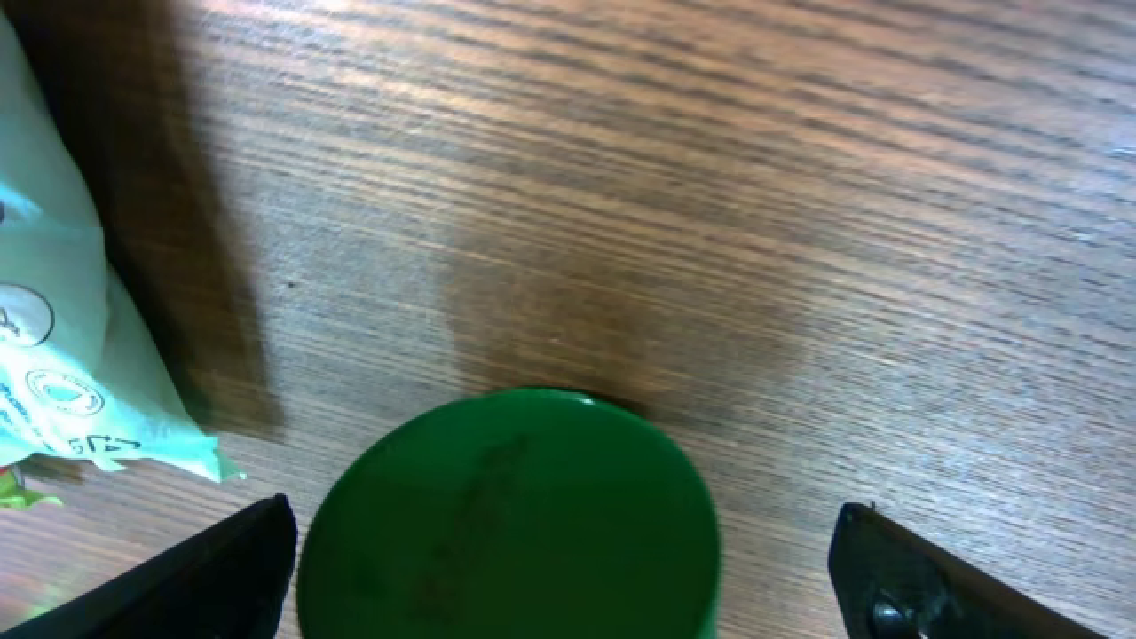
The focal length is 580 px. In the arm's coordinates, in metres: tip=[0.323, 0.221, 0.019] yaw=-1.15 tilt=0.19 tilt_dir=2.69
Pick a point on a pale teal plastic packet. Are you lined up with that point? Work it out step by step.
Pale teal plastic packet: at (93, 407)
Where the gripper would land: (561, 529)
Gap right in the picture ≈ -0.091 m
Gap up in the picture ≈ 0.008 m
Picture right, in the arm's axes = (cos(yaw), sin(yaw)) = (cos(-1.15), sin(-1.15)) = (0.408, -0.913)
Picture up, in the arm's axes = (-sin(yaw), cos(yaw)) = (0.913, 0.408)
Move = gap right * picture right + gap up * picture up = -0.091 * (0.408, -0.913) + 0.008 * (0.913, 0.408) = (-0.030, 0.086) m
Goal = tip + move = (0.323, 0.221) + (-0.030, 0.086) = (0.293, 0.307) m
Length of the move = sqrt((-0.030)^2 + 0.086^2) = 0.091 m
Lined up (within 0.02 m)? 0.091 >= 0.02, so no
